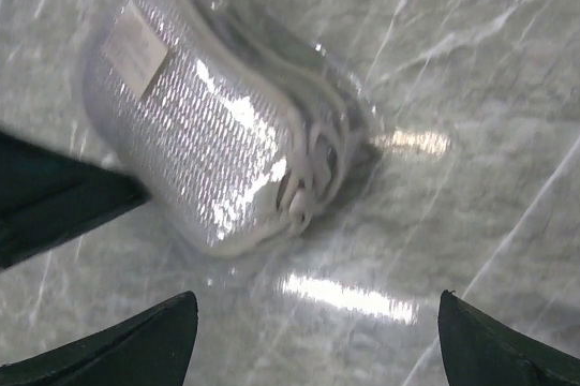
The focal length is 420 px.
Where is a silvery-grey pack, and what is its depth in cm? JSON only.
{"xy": [232, 116], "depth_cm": 19.0}
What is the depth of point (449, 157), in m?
0.209
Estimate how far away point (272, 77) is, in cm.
19.6
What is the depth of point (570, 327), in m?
0.196
